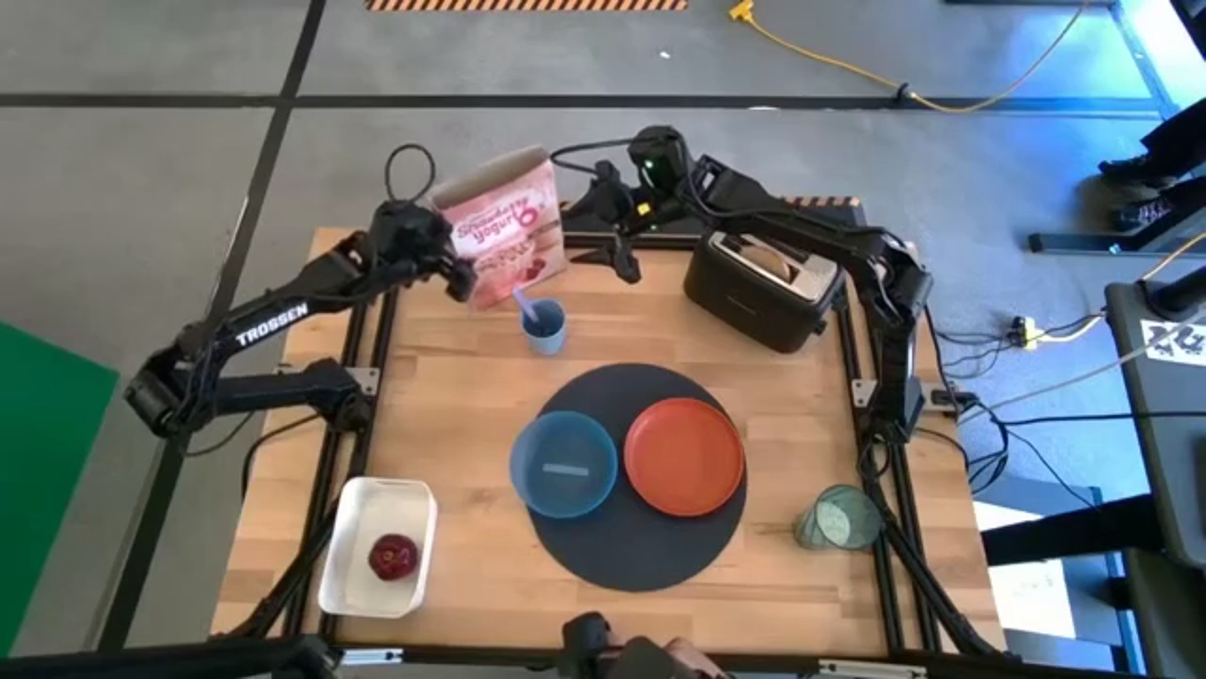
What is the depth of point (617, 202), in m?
0.793
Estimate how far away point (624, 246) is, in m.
0.857
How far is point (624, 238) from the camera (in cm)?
85.9
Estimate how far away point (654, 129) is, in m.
0.782
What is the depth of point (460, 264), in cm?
92.5
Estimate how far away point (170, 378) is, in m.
0.706
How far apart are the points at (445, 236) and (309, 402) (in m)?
0.321
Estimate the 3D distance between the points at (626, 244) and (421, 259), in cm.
30.5
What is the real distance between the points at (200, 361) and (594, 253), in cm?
50.4
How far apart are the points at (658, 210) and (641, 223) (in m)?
0.031
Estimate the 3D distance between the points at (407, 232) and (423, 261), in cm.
9.4
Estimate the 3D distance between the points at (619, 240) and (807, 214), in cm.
26.1
